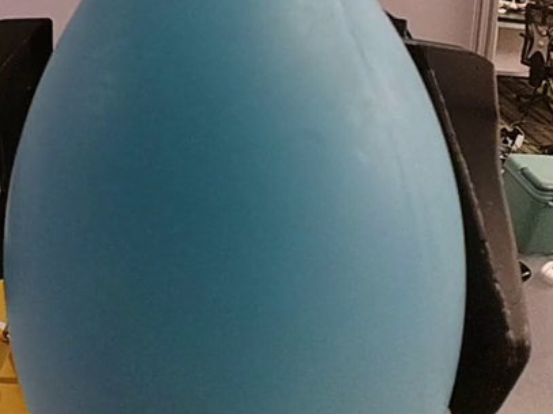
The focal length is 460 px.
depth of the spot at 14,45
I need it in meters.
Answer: 0.081
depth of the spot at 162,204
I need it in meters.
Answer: 0.051
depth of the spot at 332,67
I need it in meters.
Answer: 0.053
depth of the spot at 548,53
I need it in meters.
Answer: 3.641
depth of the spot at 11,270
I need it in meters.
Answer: 0.062
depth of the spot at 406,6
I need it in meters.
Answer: 0.706
